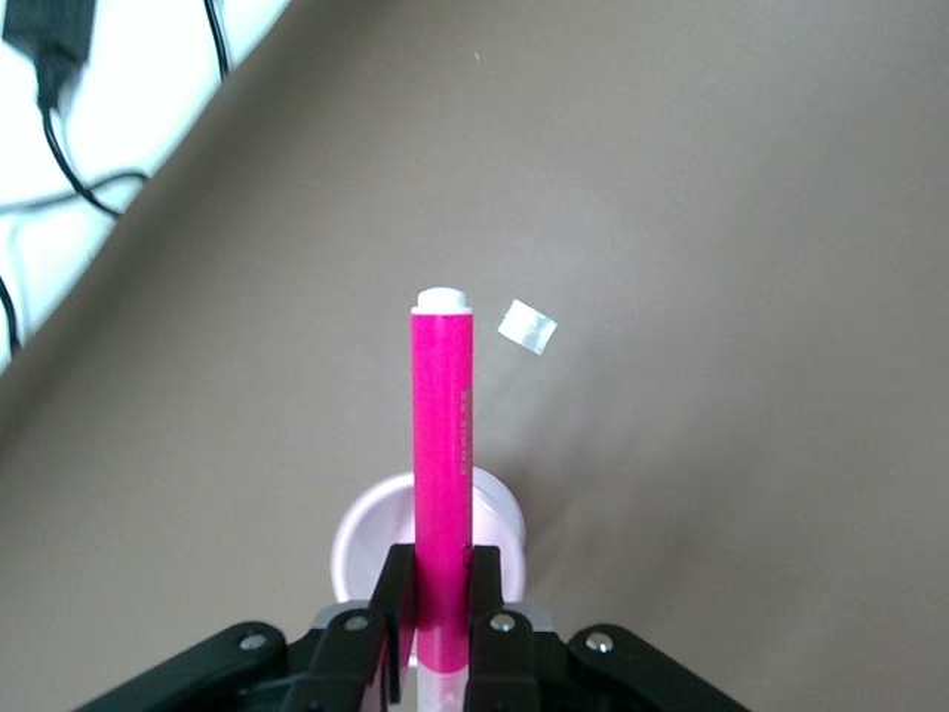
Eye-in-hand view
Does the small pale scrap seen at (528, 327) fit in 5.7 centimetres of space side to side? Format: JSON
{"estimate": true}

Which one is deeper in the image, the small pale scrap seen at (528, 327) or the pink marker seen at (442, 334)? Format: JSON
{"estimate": "small pale scrap"}

